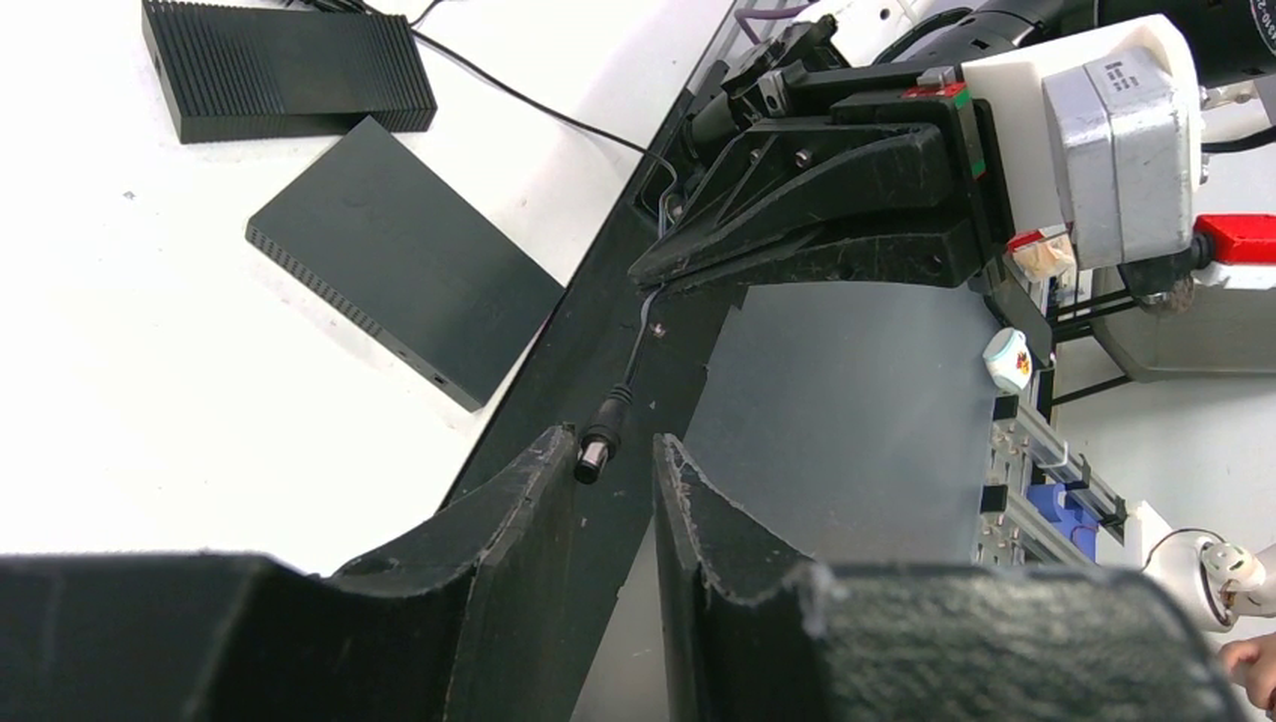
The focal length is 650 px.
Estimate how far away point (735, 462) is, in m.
0.514
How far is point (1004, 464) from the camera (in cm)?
73.4
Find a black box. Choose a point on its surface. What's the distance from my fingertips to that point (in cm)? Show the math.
Where the fingertips would meet: at (611, 443), depth ≈ 14.9 cm
Black box: at (364, 229), depth ≈ 36.6 cm
Forward = object depth − fingertip depth = 36.6 − 14.9 = 21.7 cm
Right of the fingertips ≈ -14.7 cm
Down from the fingertips ≈ -9.6 cm
Straight-line distance = √(forward² + right² + down²) = √(21.7² + (-14.7)² + (-9.6)²) = 27.9 cm
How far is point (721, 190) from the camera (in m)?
0.265
